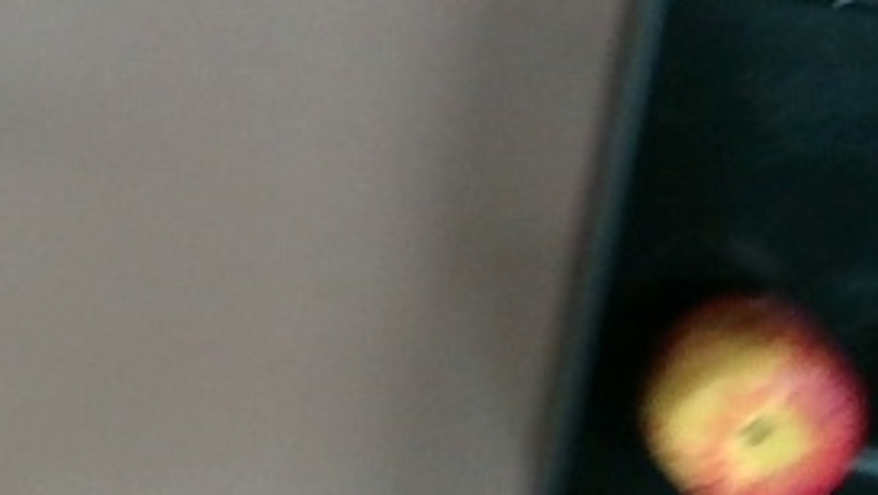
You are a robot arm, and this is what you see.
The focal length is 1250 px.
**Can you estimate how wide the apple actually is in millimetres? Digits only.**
75

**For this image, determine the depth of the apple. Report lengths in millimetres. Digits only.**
419

